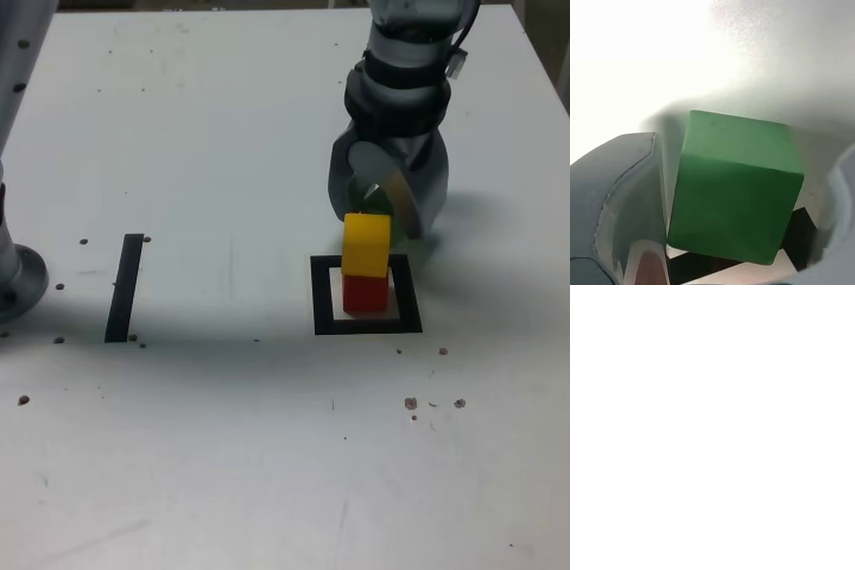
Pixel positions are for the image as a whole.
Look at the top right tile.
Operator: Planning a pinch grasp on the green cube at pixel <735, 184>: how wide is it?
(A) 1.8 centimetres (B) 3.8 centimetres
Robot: (B) 3.8 centimetres
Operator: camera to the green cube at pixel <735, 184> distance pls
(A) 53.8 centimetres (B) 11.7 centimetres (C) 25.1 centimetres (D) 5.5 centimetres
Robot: (B) 11.7 centimetres
